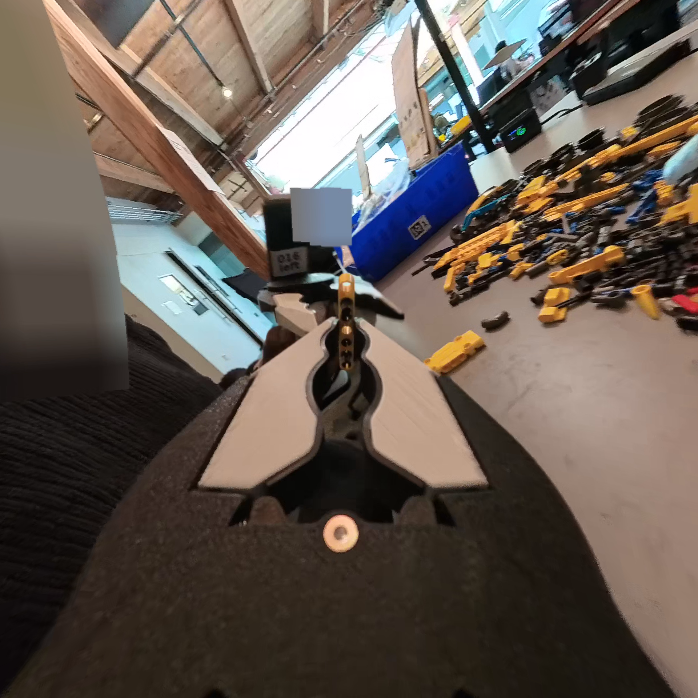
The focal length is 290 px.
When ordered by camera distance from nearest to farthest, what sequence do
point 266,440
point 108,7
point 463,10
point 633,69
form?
point 266,440
point 633,69
point 108,7
point 463,10

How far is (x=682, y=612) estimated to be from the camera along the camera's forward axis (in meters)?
0.085

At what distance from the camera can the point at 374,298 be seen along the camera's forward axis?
9.20 inches

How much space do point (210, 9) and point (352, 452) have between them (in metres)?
5.005

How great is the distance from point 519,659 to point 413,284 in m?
0.439

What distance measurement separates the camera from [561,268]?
24.1 centimetres

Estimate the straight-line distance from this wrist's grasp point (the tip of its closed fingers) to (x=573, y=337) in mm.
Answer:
142

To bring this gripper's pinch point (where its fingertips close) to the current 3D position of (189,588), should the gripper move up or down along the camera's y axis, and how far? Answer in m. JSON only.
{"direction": "down", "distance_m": 0.052}

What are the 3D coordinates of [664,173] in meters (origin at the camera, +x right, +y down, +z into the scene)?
(0.241, -0.134, 0.224)

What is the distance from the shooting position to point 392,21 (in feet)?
15.898

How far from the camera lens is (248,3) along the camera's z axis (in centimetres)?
343.9

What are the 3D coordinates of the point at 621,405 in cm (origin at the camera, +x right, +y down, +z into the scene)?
(12.6, 2.6, 13.5)

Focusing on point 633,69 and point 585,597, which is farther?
point 633,69

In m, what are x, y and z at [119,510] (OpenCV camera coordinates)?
(-0.047, 0.033, 0.060)

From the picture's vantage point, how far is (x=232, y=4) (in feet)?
10.253

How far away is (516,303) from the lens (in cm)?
24.5

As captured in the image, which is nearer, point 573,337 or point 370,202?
point 573,337

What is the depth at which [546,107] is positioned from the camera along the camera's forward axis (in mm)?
2740

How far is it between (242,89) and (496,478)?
639.5cm

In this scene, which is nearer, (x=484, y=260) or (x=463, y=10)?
(x=484, y=260)

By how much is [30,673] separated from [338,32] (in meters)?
7.162

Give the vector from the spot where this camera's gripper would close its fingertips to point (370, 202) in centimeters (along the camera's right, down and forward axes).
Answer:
(4.5, -29.3, 46.3)

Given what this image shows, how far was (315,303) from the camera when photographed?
0.293m

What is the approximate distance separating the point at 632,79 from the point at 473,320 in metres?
0.509

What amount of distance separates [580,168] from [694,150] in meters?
0.094

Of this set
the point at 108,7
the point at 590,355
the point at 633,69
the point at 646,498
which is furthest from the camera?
the point at 108,7

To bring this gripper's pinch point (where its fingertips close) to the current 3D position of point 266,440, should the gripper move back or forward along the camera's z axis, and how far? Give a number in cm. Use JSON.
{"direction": "back", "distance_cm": 7.9}
